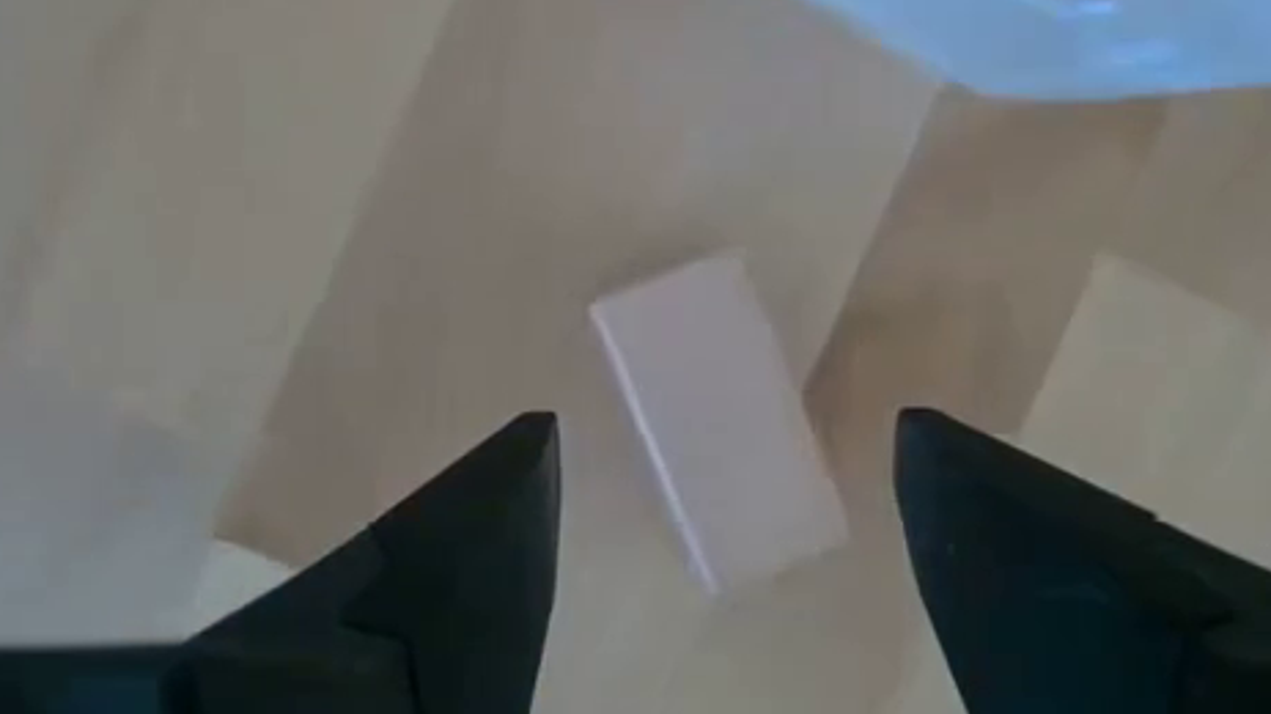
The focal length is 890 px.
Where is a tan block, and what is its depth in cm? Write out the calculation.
Pixel: (720, 457)
Opposite edges: (656, 273), (776, 574)
Apparent size = √((776 − 656)² + (574 − 273)²) = 324 px
Physical size ≈ 6.7 cm
Distance from the camera = focal length × physical size / apparent size = 890 × 6.7 / 324 = 18.4 cm
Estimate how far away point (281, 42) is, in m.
0.16
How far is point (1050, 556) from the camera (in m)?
0.07
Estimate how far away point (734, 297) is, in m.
0.17
